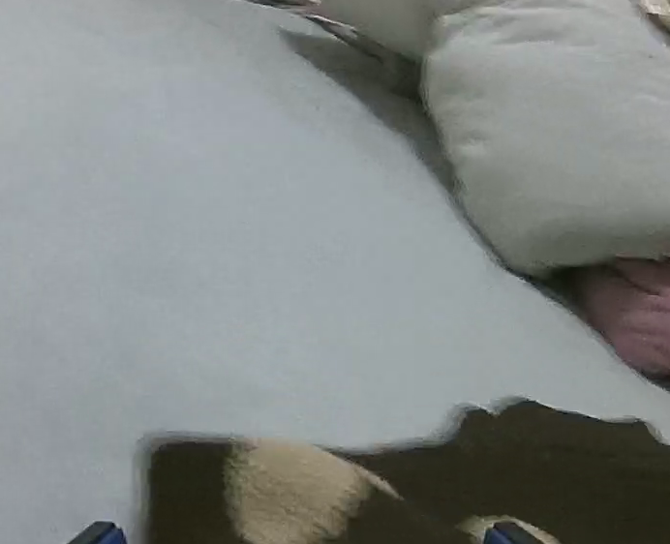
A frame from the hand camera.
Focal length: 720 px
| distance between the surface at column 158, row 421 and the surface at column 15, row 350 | 7cm |
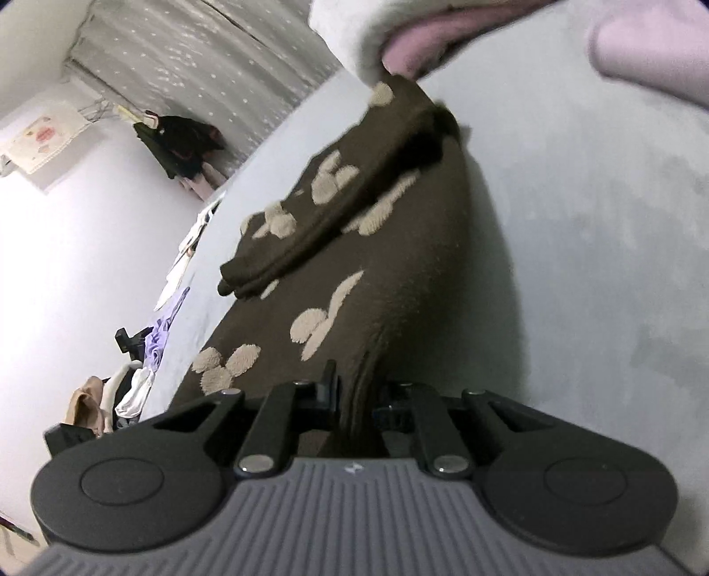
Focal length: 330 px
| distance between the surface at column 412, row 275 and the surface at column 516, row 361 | 7cm |
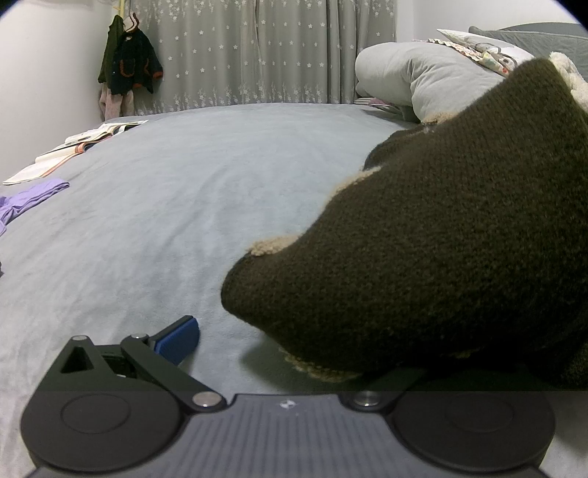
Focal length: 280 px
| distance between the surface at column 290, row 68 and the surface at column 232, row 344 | 227cm |
